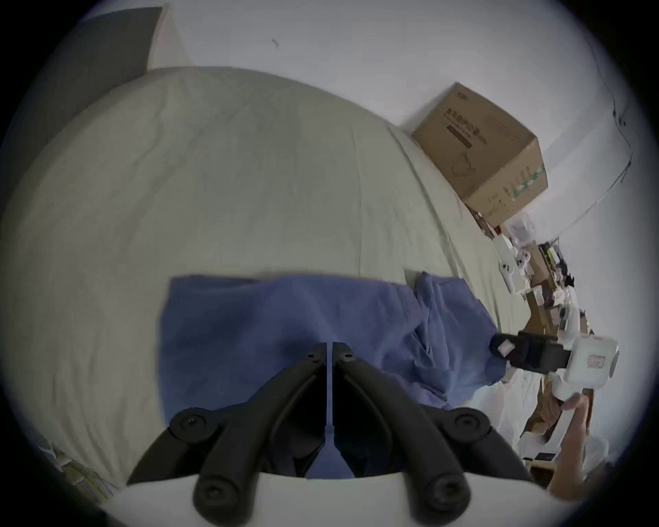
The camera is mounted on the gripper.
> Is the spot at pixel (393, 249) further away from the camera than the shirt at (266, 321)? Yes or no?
Yes.
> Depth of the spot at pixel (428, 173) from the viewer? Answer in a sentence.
The distance from the camera to the spot at pixel (428, 173) is 60.4 centimeters.
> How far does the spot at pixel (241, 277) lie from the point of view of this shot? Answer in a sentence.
The spot at pixel (241, 277) appears at a camera distance of 15.1 centimeters.
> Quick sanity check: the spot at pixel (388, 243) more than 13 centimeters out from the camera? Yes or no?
Yes.
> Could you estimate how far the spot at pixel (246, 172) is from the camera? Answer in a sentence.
Seen from the camera, the spot at pixel (246, 172) lies at a depth of 21.1 centimeters.
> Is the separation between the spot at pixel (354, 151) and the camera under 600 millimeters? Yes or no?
Yes.
